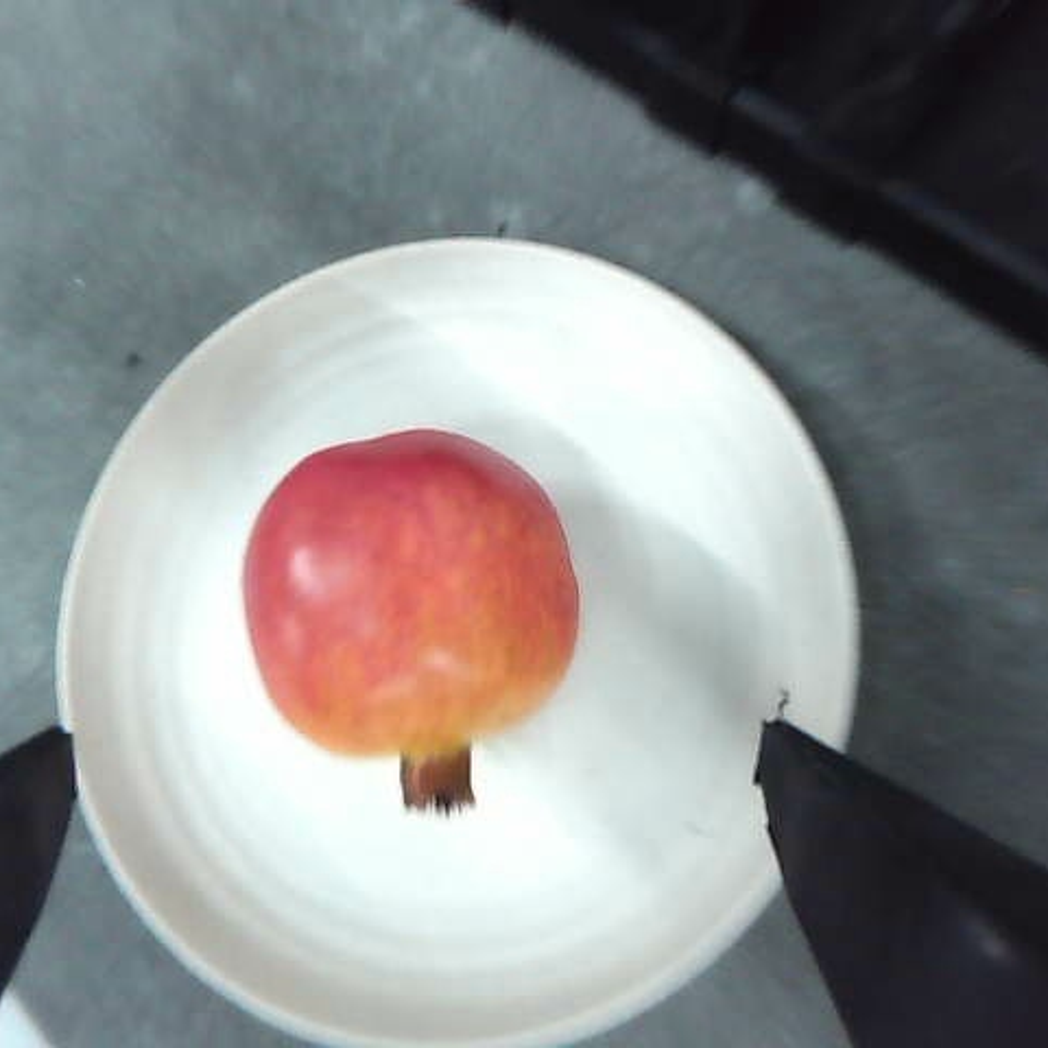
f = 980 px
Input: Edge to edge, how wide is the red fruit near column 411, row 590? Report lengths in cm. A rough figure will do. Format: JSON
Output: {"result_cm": 7}
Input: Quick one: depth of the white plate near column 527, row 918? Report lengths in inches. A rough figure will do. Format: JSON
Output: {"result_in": 10}
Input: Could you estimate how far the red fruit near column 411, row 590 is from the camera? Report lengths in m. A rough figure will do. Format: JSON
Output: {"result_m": 0.19}
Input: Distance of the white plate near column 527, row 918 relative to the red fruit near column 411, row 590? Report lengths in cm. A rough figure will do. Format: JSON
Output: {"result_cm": 10}
